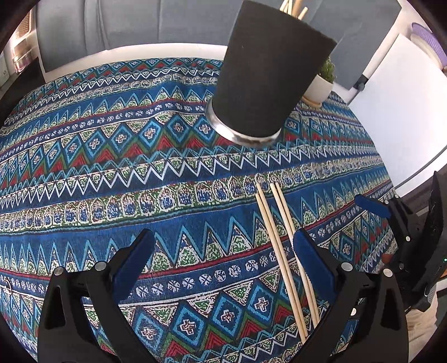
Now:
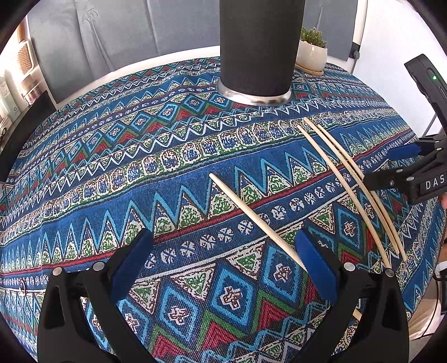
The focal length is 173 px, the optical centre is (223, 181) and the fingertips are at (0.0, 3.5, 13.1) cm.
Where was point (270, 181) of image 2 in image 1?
[233, 241]
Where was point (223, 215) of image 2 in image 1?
[188, 267]
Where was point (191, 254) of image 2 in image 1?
[160, 293]
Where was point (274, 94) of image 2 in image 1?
[262, 135]
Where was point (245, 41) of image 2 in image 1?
[249, 78]
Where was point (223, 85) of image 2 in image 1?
[213, 111]
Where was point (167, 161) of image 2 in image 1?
[144, 205]
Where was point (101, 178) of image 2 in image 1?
[82, 204]
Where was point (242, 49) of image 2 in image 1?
[245, 84]
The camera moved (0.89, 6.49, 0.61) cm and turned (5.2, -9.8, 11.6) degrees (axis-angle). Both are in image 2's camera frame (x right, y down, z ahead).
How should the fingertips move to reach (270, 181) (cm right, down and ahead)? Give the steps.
Same point in image 1: (233, 241)
Lens distortion: small
Without the rotation = (233, 241) rotated by (-5.2, 9.8, -11.6) degrees = (279, 255)
Disparity in y = 255 - 181 = 74 px
Pixels from centre = 255 - 181 = 74 px
Depth = (focal length × move down - pixels from centre × move ahead) / disparity = (173 × 6.49 - 74 × 0.61) / 74 = (1122.77 - 45.14) / 74 = 1077.63 / 74 = 14.6 cm
Right of the camera = (x - centre x) × depth / focal length = (270 - 223) × 14.6 / 173 = 4.0 cm
Down from the camera = (y - centre y) × depth / focal length = (181 - 181) × 14.6 / 173 = 0.0 cm
From the fingertips = (right, down, depth) - fingertips = (4.0, 0.0, 14.6) - (0.0, 3.5, 13.1) = (4.0, -3.5, 1.5) cm
Is that point where the fingertips would close? no
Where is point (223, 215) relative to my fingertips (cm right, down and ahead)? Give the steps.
Same point in image 1: (188, 267)
Lens distortion: too large to triangulate
Depth ≈ 12.5 cm
Right of the camera = (x - centre x) × depth / focal length = (223 - 223) × 12.5 / 173 = 0.0 cm
Down from the camera = (y - centre y) × depth / focal length = (215 - 181) × 12.5 / 173 = 2.5 cm
From the fingertips = (right, down, depth) - fingertips = (0.0, 2.5, 12.5) - (0.0, 3.5, 13.1) = (0.0, -1.0, -0.6) cm
Is that point where the fingertips would close? maybe
